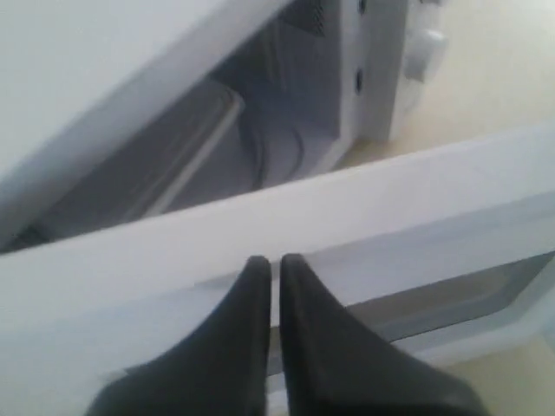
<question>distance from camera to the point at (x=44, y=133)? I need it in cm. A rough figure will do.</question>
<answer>17 cm.</answer>
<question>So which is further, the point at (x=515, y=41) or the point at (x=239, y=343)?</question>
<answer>The point at (x=515, y=41).</answer>
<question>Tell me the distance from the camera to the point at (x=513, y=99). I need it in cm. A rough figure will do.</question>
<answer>50 cm.</answer>
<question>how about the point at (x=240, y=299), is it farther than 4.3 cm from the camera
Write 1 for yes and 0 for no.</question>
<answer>1</answer>
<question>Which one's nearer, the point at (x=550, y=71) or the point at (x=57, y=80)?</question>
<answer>The point at (x=57, y=80).</answer>
